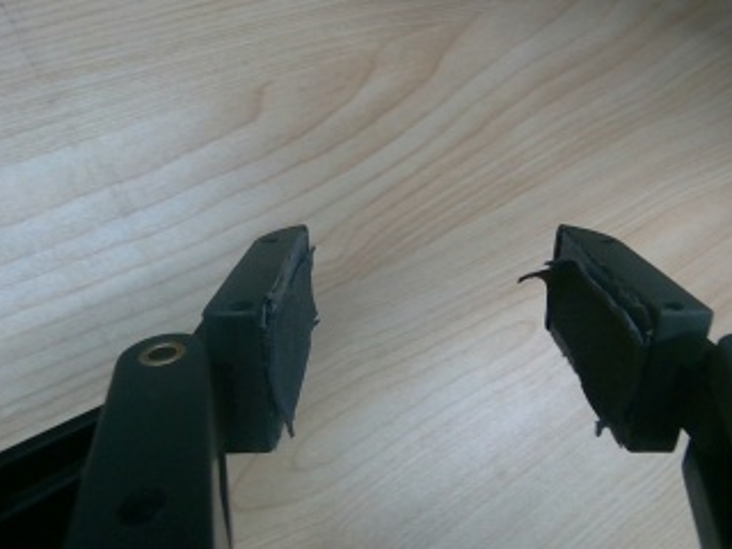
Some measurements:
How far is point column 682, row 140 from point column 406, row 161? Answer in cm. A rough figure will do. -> approximately 15 cm
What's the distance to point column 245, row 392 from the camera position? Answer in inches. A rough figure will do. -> approximately 3 in
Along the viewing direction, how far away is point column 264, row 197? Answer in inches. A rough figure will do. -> approximately 7 in
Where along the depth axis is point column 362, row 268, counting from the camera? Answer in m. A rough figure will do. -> approximately 0.18 m
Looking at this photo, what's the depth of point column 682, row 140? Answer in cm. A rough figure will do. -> approximately 23 cm
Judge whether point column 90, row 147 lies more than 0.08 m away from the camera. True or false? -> true
